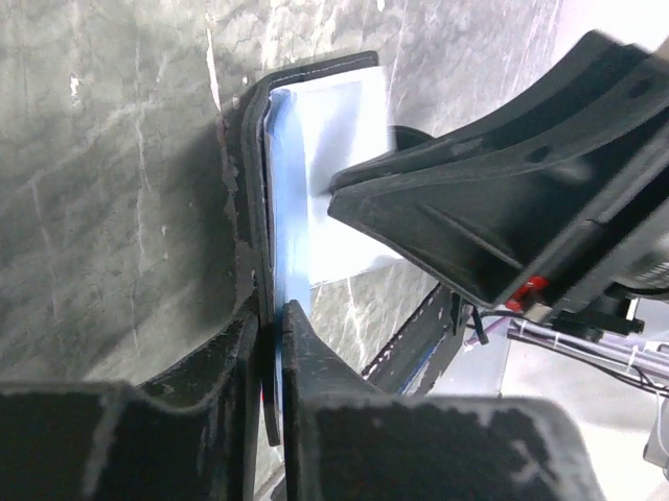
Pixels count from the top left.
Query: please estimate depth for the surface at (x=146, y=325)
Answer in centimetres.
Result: 15cm
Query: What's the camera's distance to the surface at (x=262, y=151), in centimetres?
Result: 11cm
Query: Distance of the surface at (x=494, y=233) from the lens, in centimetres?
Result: 19cm
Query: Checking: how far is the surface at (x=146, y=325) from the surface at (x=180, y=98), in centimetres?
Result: 8cm
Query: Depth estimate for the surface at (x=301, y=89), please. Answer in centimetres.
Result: 19cm
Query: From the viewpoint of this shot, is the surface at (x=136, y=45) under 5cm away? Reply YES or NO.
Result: NO
